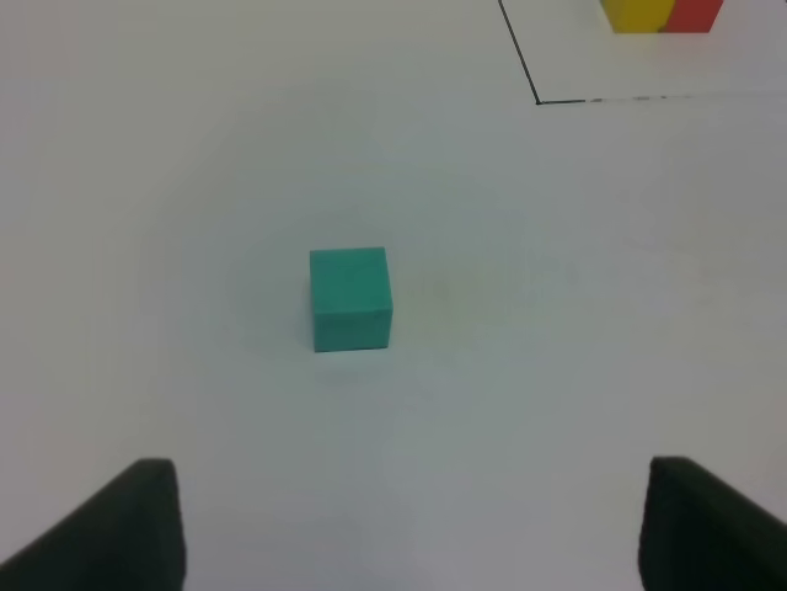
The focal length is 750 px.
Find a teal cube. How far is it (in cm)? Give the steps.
Pixel: (349, 299)
Endpoints: (349, 249), (354, 350)
Size in the image = √((354 - 349)² + (350 - 249)²) = 101 px
Real size ≈ 5.3 cm
Distance = focal length · real size / size in the image = 750 · 5.3 / 101 = 39.4 cm
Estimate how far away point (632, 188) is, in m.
0.472
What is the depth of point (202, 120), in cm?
48.2
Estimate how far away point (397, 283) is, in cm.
41.9
